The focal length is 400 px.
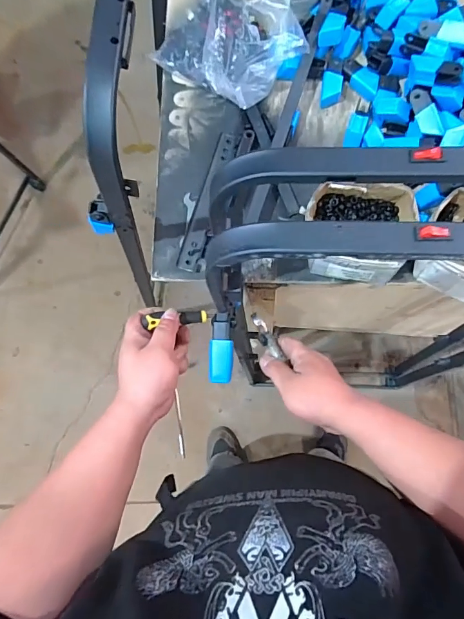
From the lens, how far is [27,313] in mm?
1515

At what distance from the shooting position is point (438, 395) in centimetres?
133.7

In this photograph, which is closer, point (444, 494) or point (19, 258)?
point (444, 494)

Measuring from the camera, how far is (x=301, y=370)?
46.2 cm

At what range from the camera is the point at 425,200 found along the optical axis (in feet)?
2.16

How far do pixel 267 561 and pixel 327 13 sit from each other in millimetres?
846

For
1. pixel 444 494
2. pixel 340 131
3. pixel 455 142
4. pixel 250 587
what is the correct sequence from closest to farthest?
pixel 250 587 → pixel 444 494 → pixel 455 142 → pixel 340 131

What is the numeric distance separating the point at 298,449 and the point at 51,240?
119.7 centimetres

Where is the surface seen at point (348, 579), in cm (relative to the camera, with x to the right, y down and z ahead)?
(7.7, 17.8, 25.6)

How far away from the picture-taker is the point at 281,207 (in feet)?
2.28

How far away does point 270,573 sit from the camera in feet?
0.88

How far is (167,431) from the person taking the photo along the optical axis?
1.40m

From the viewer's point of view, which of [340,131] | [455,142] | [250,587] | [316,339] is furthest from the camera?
[316,339]

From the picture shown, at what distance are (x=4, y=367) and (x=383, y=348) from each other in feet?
4.40

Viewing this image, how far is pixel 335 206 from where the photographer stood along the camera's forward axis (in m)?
0.67

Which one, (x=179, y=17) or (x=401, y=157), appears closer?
(x=401, y=157)

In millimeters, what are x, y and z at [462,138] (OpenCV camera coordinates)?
(374, -275, 634)

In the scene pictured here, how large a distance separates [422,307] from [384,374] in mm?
475

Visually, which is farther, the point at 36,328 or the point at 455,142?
the point at 36,328

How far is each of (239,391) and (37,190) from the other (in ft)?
3.62

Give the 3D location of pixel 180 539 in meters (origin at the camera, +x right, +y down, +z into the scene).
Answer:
(-0.040, 0.184, 0.322)

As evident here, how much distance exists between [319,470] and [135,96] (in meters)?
1.72

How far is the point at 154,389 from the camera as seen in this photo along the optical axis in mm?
447
